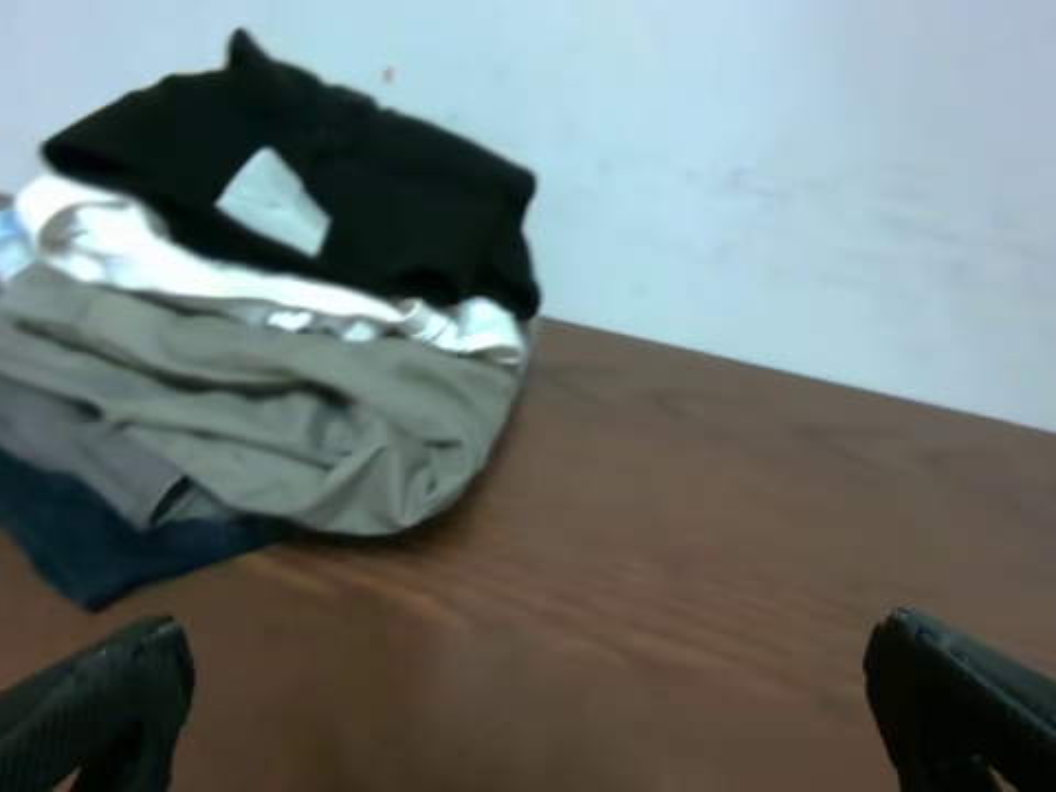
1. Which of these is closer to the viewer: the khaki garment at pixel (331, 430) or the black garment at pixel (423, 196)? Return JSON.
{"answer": "khaki garment"}
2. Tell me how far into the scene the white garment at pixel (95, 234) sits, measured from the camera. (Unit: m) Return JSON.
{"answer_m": 0.324}
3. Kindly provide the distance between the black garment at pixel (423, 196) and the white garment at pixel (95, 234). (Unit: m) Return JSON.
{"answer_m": 0.157}
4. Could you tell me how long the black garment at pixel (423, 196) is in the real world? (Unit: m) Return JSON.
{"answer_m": 0.232}
